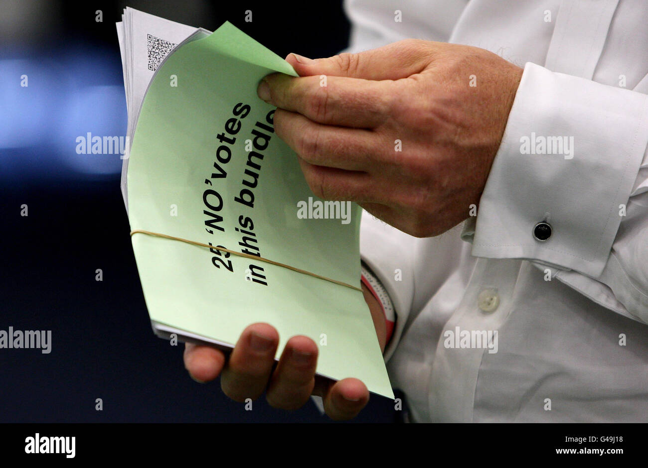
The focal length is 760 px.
### So how long's the ballot paper bundle, in inches?
That's around 9.0 inches.

### How much distance lies between the ballot paper bundle at 233,205 and the rubber band at 245,254, point to point, in inches?
Roughly 1.1 inches in a straight line.

### How far off is the ballot paper bundle from whoever took this picture, in inches?
Roughly 15.2 inches from the viewpoint.

